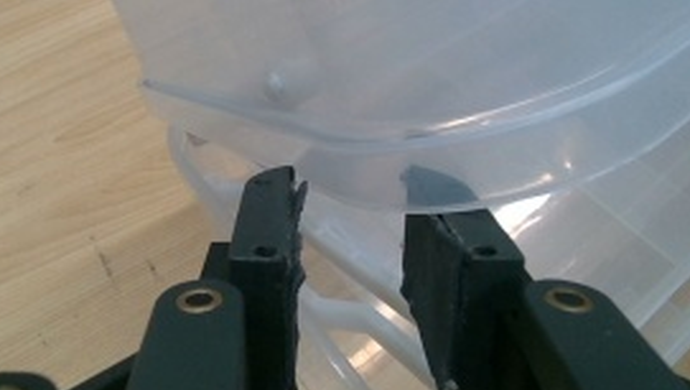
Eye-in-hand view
In camera coordinates, the spot at (350, 375) has a depth of 266 millimetres.
Straight-line distance, the spot at (141, 299) to the spot at (202, 235): 47 millimetres.
The distance between the camera and the spot at (72, 360) comes out to 261 millimetres.
From the viewpoint of this photo, the spot at (47, 182) is 318 millimetres away.
As far as I can tell, the spot at (141, 299) is 281 millimetres from the camera.
From the spot at (34, 314) to the spot at (350, 375) it is 164 millimetres.
The spot at (34, 314) is at a depth of 272 millimetres.
The estimated depth of the spot at (29, 202) from the camera is 309 millimetres.
